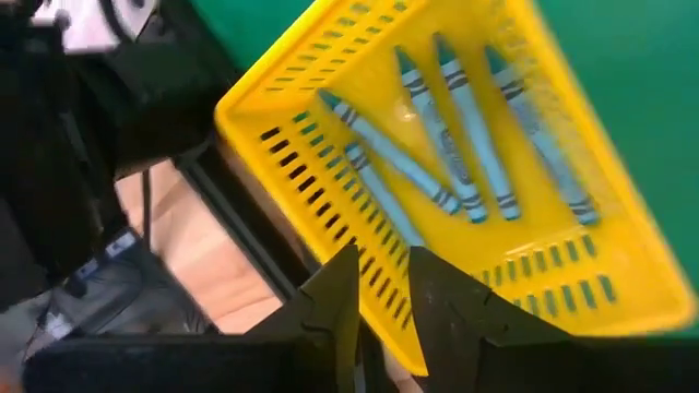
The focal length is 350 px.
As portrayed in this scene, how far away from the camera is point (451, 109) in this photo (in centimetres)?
16.4

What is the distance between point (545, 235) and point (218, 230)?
214 mm

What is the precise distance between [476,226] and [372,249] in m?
0.055

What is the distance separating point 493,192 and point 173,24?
180mm

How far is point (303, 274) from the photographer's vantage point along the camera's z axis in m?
0.238

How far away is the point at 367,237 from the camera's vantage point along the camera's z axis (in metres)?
0.178

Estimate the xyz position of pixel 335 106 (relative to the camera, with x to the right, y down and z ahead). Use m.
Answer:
(-0.008, -0.047, 0.177)

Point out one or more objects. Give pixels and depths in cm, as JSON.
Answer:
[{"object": "yellow basket", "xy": [253, 100], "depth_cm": 14.6}]

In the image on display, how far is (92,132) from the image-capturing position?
0.140m

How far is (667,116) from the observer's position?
5.46 inches

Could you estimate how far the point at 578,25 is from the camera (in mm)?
136

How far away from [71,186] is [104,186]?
0.037 meters

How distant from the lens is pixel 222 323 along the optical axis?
0.316 m

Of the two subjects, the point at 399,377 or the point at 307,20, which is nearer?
the point at 307,20

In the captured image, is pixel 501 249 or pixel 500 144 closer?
pixel 500 144

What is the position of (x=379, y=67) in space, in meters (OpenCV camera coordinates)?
(0.013, -0.063, 0.167)

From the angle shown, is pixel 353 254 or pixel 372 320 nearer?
pixel 353 254

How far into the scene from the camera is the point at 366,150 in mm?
185
